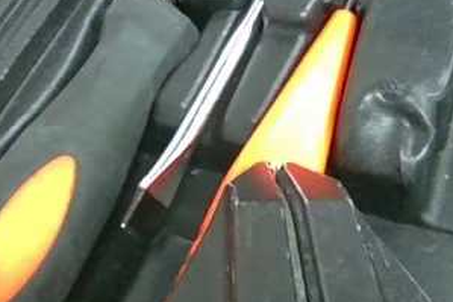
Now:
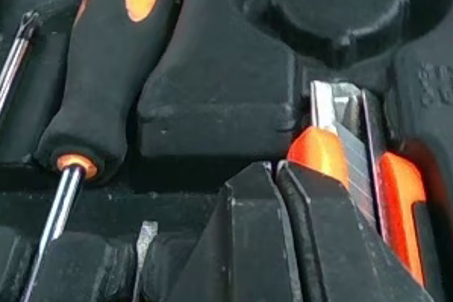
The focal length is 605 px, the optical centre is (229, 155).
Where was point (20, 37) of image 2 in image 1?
out of view
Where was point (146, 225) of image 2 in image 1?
out of view
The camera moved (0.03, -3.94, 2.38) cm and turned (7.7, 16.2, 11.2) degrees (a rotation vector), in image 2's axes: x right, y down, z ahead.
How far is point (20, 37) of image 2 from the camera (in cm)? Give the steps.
Match in image 1: out of view, so can't triangulate
Depth ≈ 15.4 cm
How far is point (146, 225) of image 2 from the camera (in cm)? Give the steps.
Match in image 1: out of view, so can't triangulate
Depth ≈ 11.7 cm
